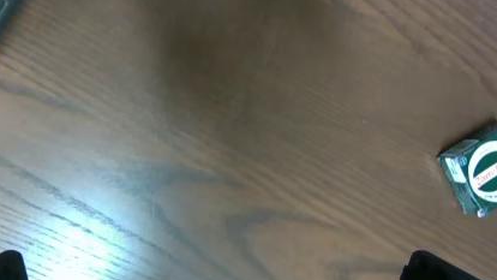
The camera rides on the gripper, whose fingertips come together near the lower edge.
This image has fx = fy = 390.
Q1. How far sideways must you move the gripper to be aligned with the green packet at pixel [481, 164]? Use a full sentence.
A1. With respect to the gripper tips, the lateral displacement of the green packet at pixel [481, 164] is 0.245 metres right.

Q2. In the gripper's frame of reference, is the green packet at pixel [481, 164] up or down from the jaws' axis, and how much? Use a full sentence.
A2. The up/down move of the end effector in its own frame that lines it up with the green packet at pixel [481, 164] is 0.104 metres down.

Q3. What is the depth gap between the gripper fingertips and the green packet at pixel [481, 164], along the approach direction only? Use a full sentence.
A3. The remaining forward travel before the fingers are even with the green packet at pixel [481, 164] is 0.234 metres.

